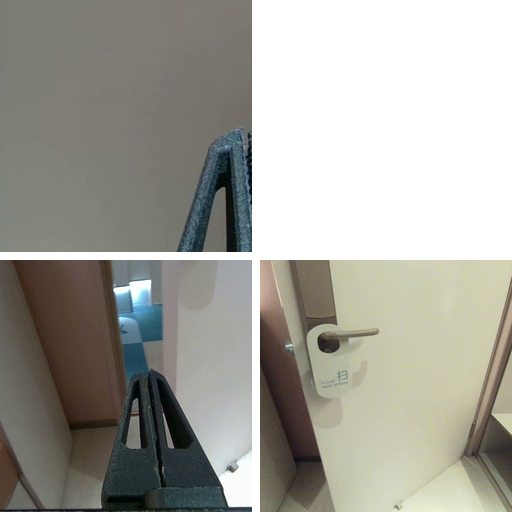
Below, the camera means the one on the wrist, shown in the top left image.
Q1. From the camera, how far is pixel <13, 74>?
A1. approx. 65.3 cm

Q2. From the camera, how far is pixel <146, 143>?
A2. approx. 78.2 cm

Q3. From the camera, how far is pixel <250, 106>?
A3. approx. 82.5 cm

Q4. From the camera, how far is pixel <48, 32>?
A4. approx. 64.3 cm

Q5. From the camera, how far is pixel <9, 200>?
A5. approx. 73.9 cm

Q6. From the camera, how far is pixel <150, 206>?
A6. approx. 85.2 cm

